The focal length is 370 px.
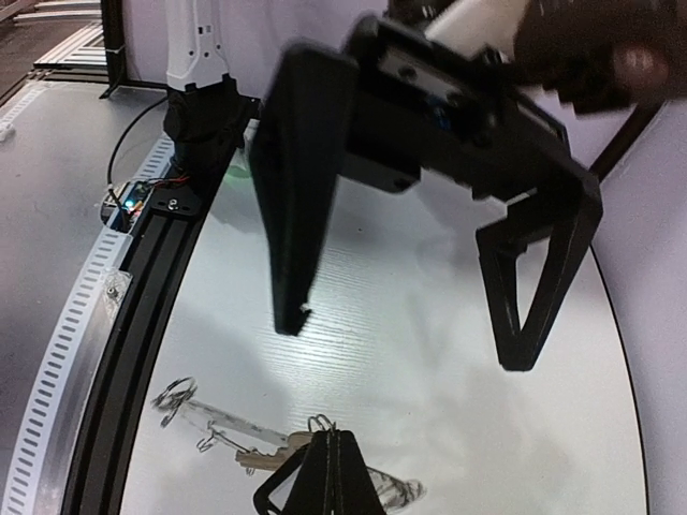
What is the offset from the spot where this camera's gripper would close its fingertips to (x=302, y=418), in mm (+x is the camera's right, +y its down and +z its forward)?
(-32, 107, 247)

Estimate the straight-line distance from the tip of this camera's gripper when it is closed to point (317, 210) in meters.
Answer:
0.064

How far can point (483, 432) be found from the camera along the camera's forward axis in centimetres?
36.9

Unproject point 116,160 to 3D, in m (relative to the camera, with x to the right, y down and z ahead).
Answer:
(-0.326, -0.147, 0.473)

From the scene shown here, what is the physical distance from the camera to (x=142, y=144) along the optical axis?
50.4 centimetres

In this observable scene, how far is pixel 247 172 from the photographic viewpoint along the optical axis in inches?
20.19

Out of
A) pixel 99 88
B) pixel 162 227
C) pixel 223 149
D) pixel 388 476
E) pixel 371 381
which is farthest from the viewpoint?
pixel 99 88

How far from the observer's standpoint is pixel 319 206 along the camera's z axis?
9.4 centimetres

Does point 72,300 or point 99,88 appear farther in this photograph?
point 99,88

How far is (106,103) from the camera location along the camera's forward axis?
0.543 metres

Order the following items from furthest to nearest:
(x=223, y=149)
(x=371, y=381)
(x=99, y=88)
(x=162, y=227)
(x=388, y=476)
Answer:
(x=99, y=88)
(x=223, y=149)
(x=162, y=227)
(x=371, y=381)
(x=388, y=476)

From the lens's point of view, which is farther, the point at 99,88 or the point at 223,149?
the point at 99,88

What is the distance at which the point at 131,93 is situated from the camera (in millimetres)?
571

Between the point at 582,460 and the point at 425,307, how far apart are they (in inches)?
12.46

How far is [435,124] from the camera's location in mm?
127

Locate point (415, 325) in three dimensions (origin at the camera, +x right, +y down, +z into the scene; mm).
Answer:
(99, 81, 433)

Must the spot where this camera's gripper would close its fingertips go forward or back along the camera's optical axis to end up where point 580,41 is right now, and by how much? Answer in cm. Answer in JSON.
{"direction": "back", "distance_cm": 3.2}

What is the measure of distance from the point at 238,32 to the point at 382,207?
0.381 meters

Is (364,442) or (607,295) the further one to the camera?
(607,295)

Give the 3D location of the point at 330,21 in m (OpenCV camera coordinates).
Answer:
(-0.006, -0.365, 0.488)

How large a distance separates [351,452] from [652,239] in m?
0.732

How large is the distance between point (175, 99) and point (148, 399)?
32.7cm

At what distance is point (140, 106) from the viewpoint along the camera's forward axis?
55.4cm

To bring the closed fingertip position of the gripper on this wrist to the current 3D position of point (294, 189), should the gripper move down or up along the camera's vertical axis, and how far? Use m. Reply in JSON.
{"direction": "up", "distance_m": 0.070}

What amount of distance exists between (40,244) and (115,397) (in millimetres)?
231

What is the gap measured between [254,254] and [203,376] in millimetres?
160

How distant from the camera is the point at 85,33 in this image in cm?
68.2
